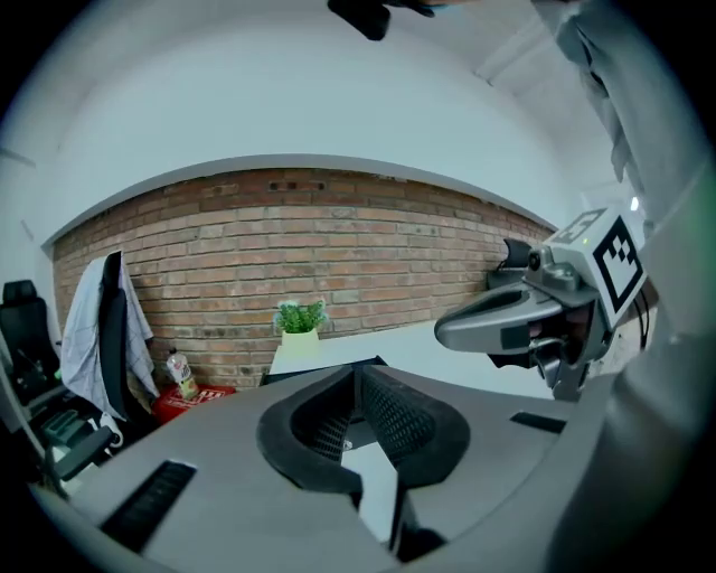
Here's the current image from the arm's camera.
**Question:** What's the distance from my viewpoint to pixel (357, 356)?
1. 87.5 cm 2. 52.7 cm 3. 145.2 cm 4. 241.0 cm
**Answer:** 2

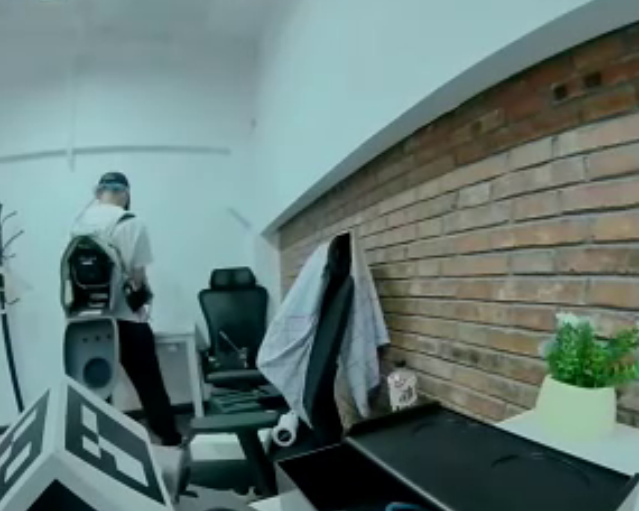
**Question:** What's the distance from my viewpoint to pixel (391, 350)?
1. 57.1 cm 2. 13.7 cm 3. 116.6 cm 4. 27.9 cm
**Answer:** 3

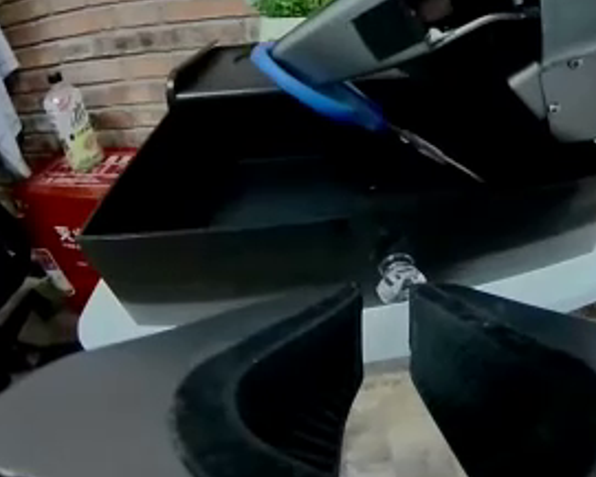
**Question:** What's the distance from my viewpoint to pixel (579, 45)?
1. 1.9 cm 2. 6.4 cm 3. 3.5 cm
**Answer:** 2

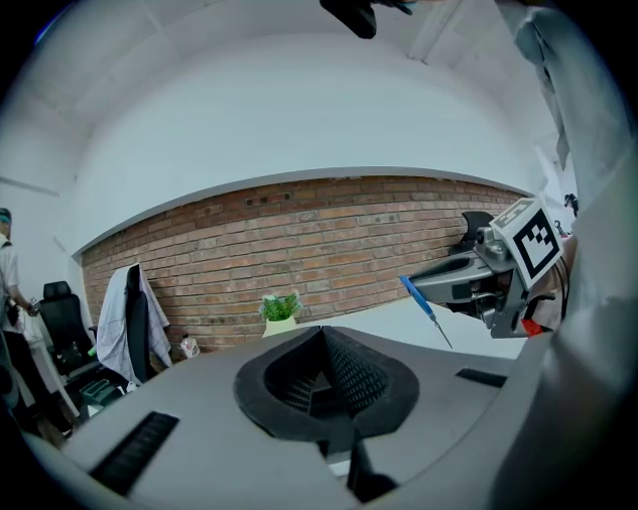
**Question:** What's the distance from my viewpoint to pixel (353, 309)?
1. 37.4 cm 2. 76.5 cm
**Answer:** 2

